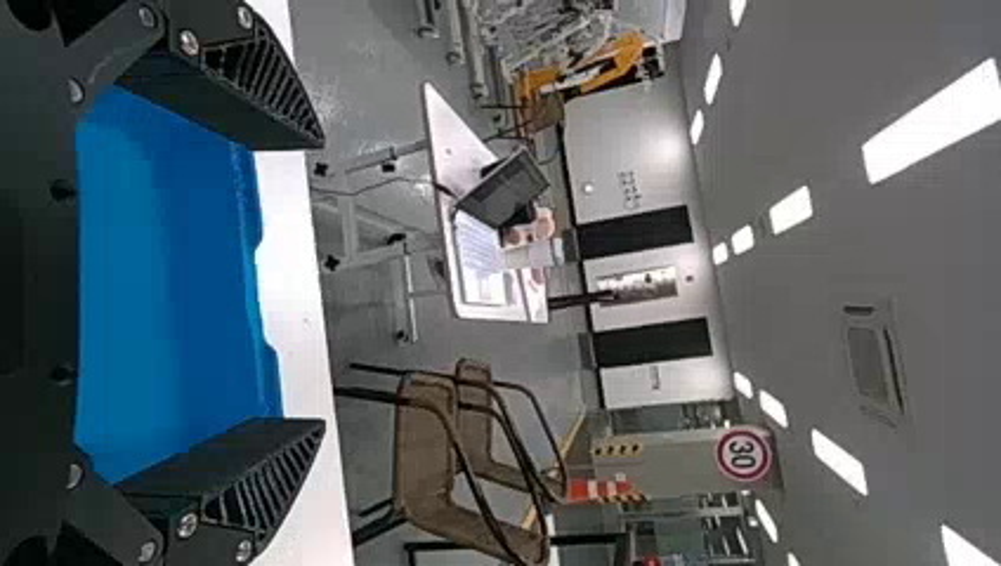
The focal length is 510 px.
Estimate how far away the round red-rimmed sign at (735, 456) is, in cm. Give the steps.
Real span ≈ 46.0 cm
Endpoints: (716, 456), (770, 456)
Span in pixels = 770 − 716 = 54 px
Depth = focal length × real span ÷ span in pixels = 510 × 46.0 ÷ 54 = 434.4 cm
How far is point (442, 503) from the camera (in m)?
1.600
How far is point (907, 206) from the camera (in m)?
3.038
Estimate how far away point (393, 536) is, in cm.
206.3
